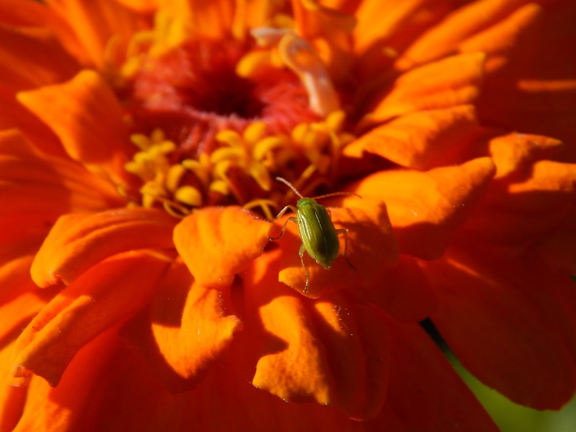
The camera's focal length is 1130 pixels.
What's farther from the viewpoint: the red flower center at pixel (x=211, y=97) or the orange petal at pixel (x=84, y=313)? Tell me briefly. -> The red flower center, by depth.
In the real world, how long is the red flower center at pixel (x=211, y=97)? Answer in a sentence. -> It's about 1.4 cm long.
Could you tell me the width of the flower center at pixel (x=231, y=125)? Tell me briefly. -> 1.6 cm or so.
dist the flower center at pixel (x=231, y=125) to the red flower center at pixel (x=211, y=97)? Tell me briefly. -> About 0.6 cm apart.
